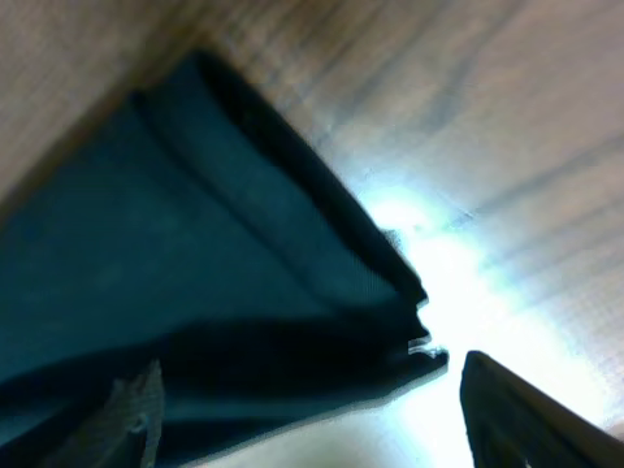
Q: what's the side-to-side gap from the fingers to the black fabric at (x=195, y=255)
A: left: 4.1 cm
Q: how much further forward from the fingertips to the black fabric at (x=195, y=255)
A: 6.5 cm
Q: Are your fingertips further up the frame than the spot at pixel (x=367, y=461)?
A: yes
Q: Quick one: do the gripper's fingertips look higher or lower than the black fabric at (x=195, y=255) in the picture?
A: lower
